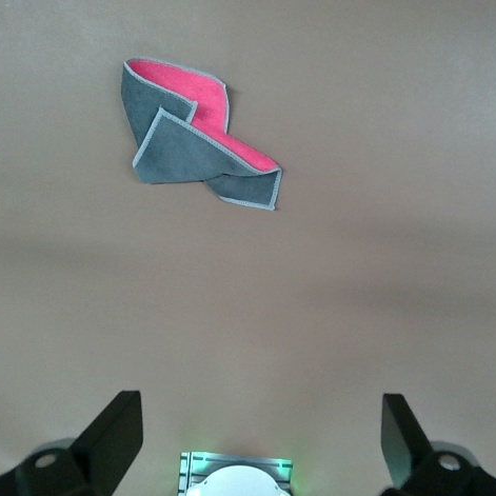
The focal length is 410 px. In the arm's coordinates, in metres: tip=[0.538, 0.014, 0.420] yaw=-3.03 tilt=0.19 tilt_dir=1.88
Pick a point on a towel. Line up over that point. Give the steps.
Towel: at (191, 142)
Spot straight below the gripper: (270, 206)
Offset right in the image ~ -0.098 m
Offset up in the image ~ 0.087 m
Image right, in the arm's axes = (cos(yaw), sin(yaw)) = (cos(-3.03), sin(-3.03)) = (-0.994, -0.111)
Image up, in the arm's axes = (-sin(yaw), cos(yaw)) = (0.111, -0.994)
Move = offset right * image right + offset up * image up = -0.098 * (-0.994, -0.111) + 0.087 * (0.111, -0.994) = (0.107, -0.076) m
Target = tip + move = (0.538, 0.014) + (0.107, -0.076) = (0.645, -0.062) m
Distance to move = sqrt(0.107**2 + (-0.076)**2) = 0.131 m
Lined up before the move (within 0.02 m)? 0.131 >= 0.02, so no
